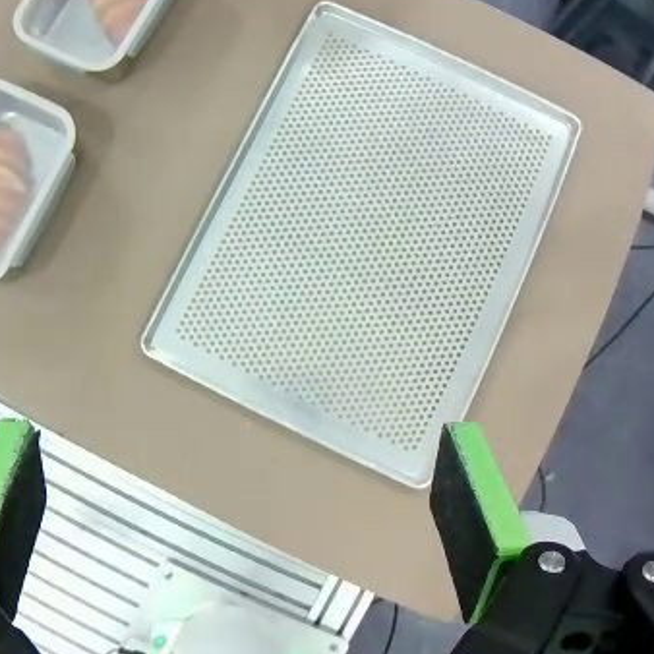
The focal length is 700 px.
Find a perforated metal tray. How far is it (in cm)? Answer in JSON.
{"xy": [366, 235], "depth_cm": 67.3}
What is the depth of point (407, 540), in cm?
62.0
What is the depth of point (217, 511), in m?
0.639
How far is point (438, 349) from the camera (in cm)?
64.7
